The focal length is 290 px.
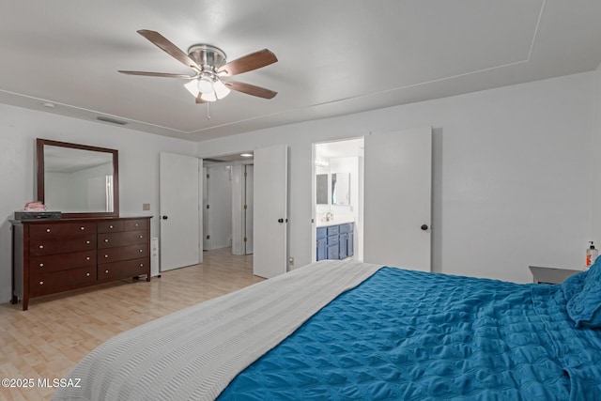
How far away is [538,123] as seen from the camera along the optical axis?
279cm

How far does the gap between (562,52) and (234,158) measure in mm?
5517

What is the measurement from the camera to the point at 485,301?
164 cm

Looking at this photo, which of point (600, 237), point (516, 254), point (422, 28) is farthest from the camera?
point (516, 254)

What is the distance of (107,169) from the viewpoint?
4438 millimetres

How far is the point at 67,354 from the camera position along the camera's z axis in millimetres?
2318

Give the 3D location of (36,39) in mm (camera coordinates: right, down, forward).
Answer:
(-1922, -1167, 2080)

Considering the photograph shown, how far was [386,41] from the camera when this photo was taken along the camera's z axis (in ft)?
6.96

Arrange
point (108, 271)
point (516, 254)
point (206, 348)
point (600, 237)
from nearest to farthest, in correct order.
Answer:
point (206, 348), point (600, 237), point (516, 254), point (108, 271)

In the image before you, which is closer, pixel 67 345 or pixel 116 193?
pixel 67 345

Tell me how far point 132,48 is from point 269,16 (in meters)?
1.14

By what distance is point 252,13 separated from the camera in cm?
179

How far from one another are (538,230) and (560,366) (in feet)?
7.72

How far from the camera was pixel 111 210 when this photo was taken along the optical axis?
14.6 feet

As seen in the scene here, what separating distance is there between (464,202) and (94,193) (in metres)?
5.03

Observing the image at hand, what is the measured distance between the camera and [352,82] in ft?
9.35

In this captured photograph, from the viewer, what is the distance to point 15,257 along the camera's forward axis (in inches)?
138

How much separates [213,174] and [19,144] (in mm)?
3941

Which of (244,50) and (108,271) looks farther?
(108,271)

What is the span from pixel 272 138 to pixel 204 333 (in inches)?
150

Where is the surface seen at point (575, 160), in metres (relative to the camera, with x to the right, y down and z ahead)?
(2.55, -0.37, 2.65)

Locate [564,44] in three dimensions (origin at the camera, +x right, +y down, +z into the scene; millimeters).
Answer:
(1971, -1162, 2133)
